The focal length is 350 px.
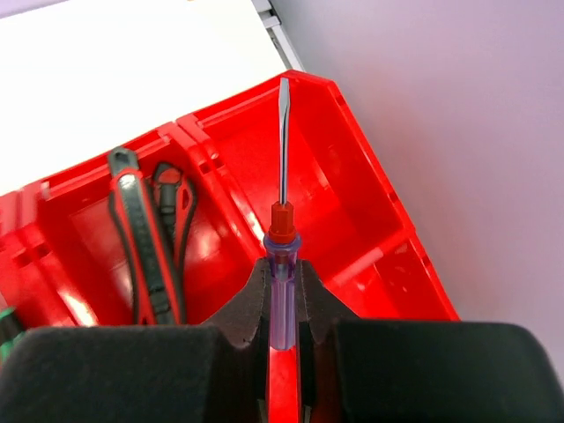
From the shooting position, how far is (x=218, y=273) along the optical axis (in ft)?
0.996

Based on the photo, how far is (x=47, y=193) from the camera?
0.238 metres

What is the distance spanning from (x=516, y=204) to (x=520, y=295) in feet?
0.301

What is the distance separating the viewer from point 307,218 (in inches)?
13.36

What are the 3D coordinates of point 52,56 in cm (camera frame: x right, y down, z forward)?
(-19.5, -13.1, 28.5)

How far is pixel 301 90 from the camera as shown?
311 mm

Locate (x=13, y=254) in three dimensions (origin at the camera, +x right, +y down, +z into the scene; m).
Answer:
(-0.159, 0.023, 0.200)

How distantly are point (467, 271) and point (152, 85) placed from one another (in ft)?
1.132

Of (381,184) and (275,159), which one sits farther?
(275,159)

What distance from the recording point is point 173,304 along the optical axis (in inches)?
10.22

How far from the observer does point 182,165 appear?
27.1cm

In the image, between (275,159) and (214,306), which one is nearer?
(214,306)

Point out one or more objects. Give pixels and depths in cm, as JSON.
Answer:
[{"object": "blue screwdriver", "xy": [283, 231], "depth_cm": 13.7}, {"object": "red container", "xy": [370, 211], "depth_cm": 31.1}]

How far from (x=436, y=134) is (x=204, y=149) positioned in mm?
191

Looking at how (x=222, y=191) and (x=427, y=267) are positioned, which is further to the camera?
(x=427, y=267)

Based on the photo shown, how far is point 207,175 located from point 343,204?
153 mm

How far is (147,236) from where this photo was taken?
257 mm

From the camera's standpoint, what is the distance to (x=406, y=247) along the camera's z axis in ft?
0.963
